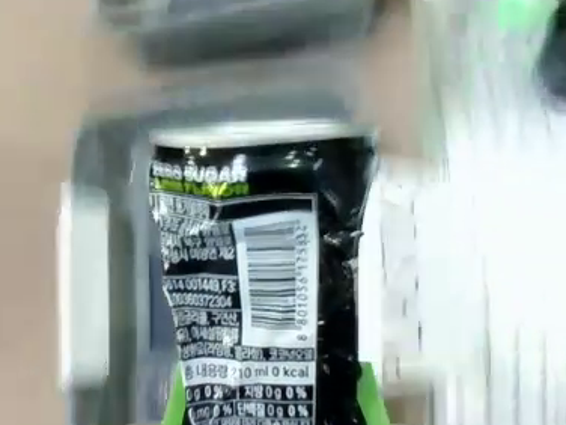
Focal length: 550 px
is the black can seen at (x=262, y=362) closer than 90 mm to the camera no
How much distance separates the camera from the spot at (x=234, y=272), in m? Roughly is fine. 0.11 m
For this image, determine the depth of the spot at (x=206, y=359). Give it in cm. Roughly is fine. 12 cm
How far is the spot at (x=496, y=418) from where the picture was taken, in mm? 504 mm
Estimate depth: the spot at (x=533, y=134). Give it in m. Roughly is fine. 0.55 m
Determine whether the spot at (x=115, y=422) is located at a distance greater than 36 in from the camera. no
